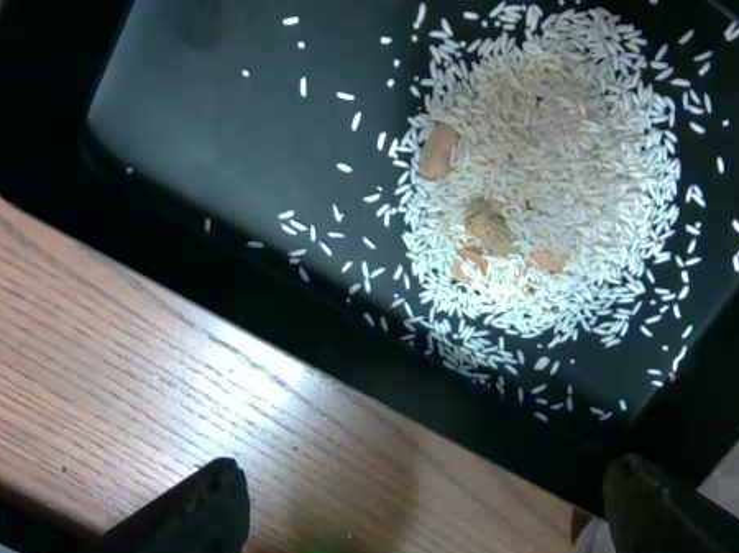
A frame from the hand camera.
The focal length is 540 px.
how far till the fingertips are even with the black tray near (96,140)
[meters] Number only. Answer: 0.128
Tell me the sideways offset of the black tray near (96,140) relative to the end effector. [meters] Answer: 0.119 to the left
Teleop question: on the wrist feed, do I drive up or down to aim at the black tray near (96,140)? Answer: up
